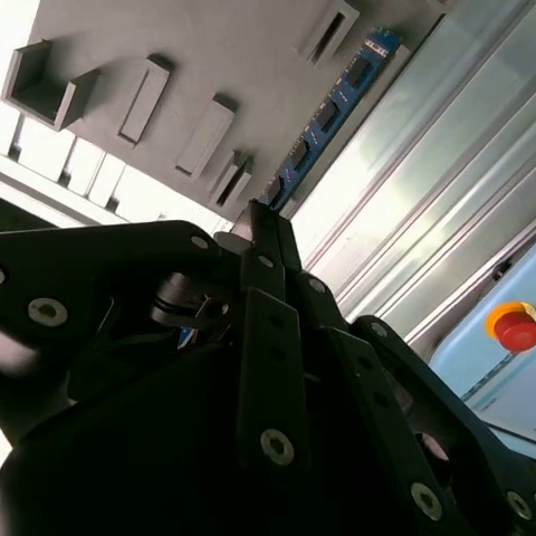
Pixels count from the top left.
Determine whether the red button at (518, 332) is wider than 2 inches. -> No
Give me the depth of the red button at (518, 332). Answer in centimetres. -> Roughly 31.2 centimetres
